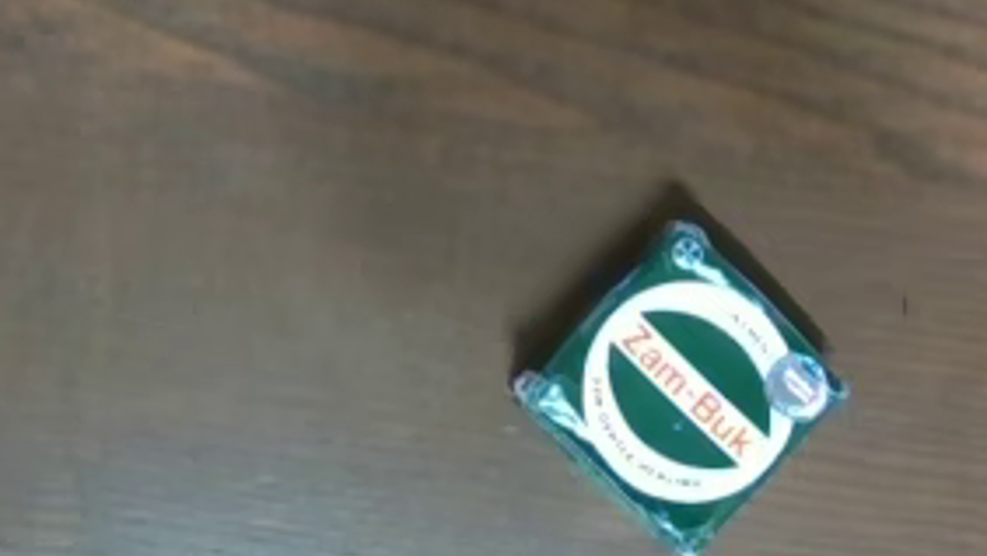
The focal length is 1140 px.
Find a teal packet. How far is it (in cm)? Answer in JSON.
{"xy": [687, 386], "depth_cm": 29.0}
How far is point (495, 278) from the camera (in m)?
0.308
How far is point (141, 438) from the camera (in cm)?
29.7
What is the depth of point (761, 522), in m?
0.317
